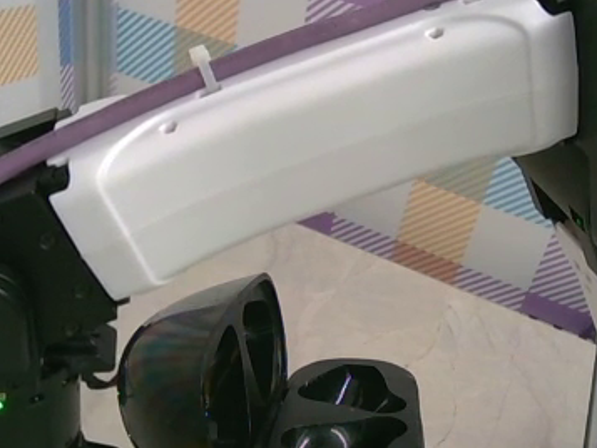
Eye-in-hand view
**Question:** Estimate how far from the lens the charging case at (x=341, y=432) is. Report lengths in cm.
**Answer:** 9.2 centimeters from the camera.

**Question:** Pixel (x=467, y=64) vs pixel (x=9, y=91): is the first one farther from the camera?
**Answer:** No

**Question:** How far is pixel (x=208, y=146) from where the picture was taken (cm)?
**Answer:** About 21.7 centimeters.

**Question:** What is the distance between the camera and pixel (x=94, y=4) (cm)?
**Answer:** Close to 87.3 centimeters.

